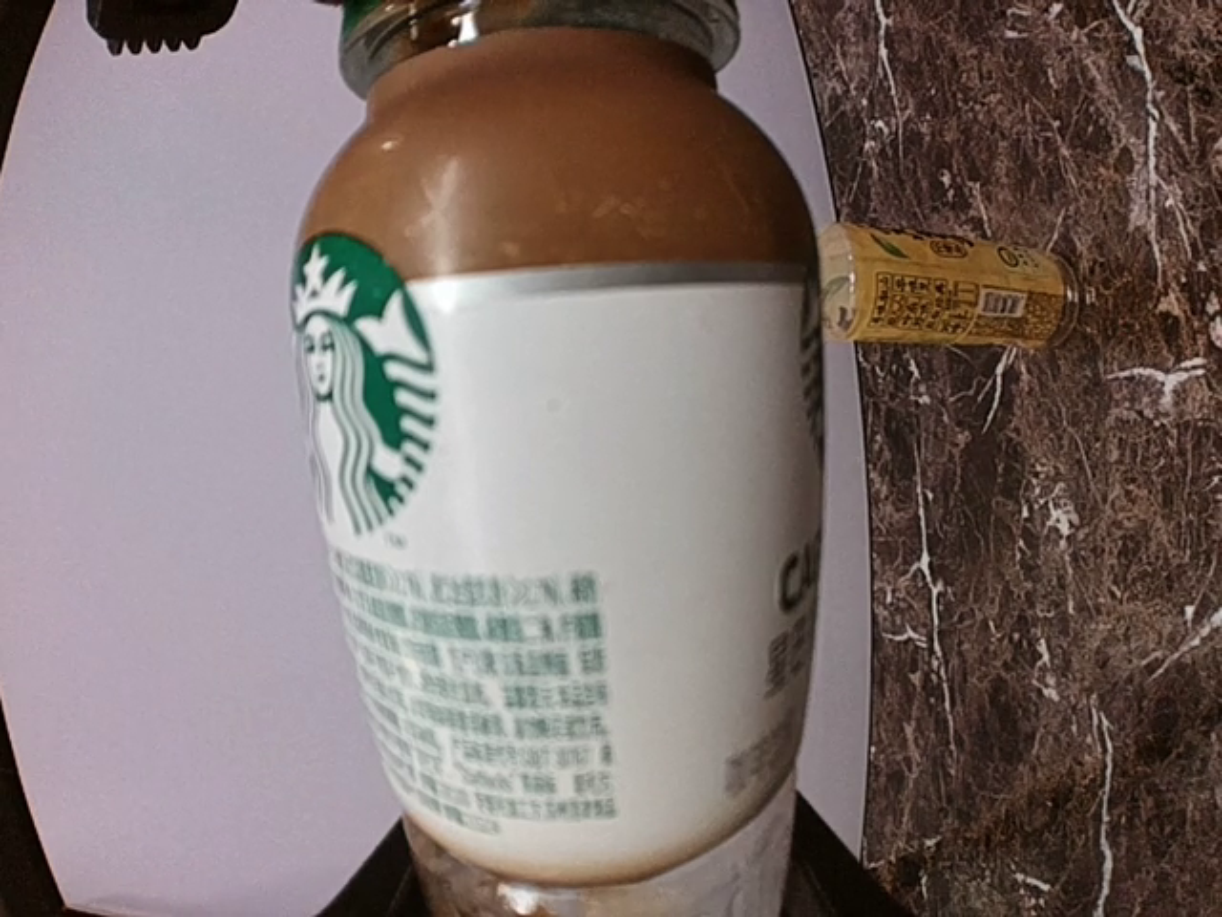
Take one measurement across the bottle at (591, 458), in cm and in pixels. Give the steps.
True size ≈ 3.8 cm
Endpoints: (312, 458), (820, 458)
Size in the image = 820 - 312 = 508 px
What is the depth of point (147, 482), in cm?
51.9
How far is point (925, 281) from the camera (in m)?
0.289
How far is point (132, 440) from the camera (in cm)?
51.7
